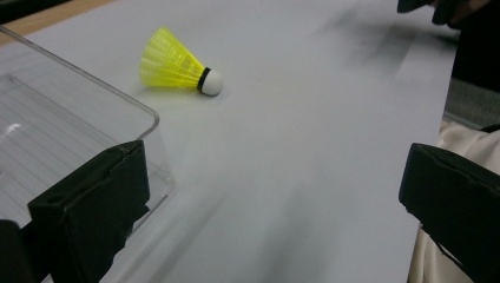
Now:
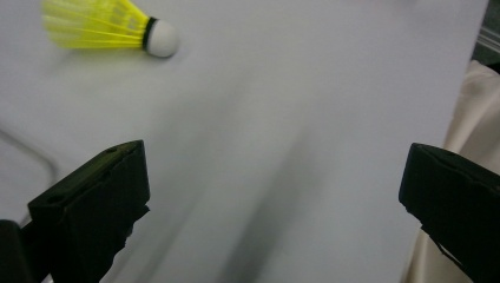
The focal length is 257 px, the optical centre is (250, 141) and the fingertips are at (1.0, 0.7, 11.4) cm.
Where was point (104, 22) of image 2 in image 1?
[177, 66]
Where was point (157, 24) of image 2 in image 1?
[210, 71]
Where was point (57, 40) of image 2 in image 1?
[142, 76]
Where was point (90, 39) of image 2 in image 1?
[166, 77]
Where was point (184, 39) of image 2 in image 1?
[225, 87]
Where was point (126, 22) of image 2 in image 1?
[191, 68]
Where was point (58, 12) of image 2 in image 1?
[150, 56]
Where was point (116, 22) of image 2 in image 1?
[185, 67]
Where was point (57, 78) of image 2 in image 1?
[133, 103]
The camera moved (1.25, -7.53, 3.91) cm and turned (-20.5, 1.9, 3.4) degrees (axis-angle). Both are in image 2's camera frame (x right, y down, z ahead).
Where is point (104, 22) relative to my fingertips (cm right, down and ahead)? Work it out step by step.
Match in image 1: (177, 66)
Lens distortion: small
Corrected for the turn = (177, 66) rotated by (20.5, -1.9, -3.4) degrees = (144, -46)
Disparity in y = -46 - 22 = -68 px
Pixels from centre = -46 - 141 = -187 px
Depth = (focal length × move down - pixels from centre × move ahead) / disparity = (257 × (-7.53) - (-187) × 3.91) / (-68) = (-1935.21 - (-731.17)) / (-68) = -1204.04 / (-68) = 17.7 cm
Right of the camera = (x - centre x) × depth / focal length = (104 - 250) × 17.7 / 257 = -10.1 cm
Down from the camera = (y - centre y) × depth / focal length = (22 - 141) × 17.7 / 257 = -8.2 cm
Offset = (right, down, depth) - fingertips = (-10.1, -8.2, 17.7) - (1.0, 0.7, 11.4) = (-11.1, -8.9, 6.3) cm
Between the fingers? no
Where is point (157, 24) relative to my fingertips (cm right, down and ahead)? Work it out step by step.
Match in image 1: (210, 71)
Lens distortion: small
Corrected for the turn = (210, 71) rotated by (20.5, -1.9, -3.4) degrees = (185, -41)
Disparity in y = -41 - 24 = -65 px
Pixels from centre = -41 - 141 = -182 px
Depth = (focal length × move down - pixels from centre × move ahead) / disparity = (257 × (-7.53) - (-182) × 3.91) / (-65) = (-1935.21 - (-711.62)) / (-65) = -1223.59 / (-65) = 18.8 cm
Right of the camera = (x - centre x) × depth / focal length = (157 - 250) × 18.8 / 257 = -6.8 cm
Down from the camera = (y - centre y) × depth / focal length = (24 - 141) × 18.8 / 257 = -8.6 cm
Offset = (right, down, depth) - fingertips = (-6.8, -8.6, 18.8) - (1.0, 0.7, 11.4) = (-7.8, -9.3, 7.4) cm
Between the fingers? no
